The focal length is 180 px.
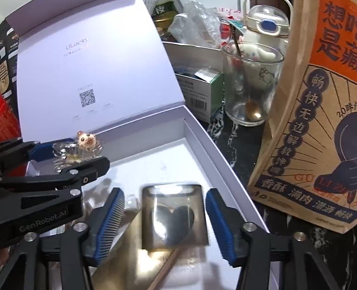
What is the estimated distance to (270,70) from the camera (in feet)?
0.680

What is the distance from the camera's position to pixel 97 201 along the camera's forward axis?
194 millimetres

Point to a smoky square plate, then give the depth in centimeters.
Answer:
(173, 214), 11.3 centimeters

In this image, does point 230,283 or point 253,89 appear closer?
point 230,283

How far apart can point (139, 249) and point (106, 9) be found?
30.9 cm

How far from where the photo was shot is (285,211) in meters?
0.160

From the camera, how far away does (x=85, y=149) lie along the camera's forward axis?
0.158m

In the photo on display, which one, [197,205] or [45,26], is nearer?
[197,205]

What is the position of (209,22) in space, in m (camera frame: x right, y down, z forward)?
(0.060, -0.218, 0.263)

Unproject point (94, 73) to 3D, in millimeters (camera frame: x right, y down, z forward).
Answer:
(-103, -89, 193)

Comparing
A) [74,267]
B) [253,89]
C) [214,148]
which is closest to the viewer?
[74,267]

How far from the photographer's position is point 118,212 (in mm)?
99

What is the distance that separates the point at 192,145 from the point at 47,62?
0.771 ft

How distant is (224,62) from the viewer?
0.222m

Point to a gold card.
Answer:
(133,274)

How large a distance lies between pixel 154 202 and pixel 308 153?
0.118 m

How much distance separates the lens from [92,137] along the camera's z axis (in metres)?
0.162

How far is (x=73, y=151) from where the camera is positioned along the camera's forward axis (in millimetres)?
155

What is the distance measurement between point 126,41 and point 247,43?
19.3 cm
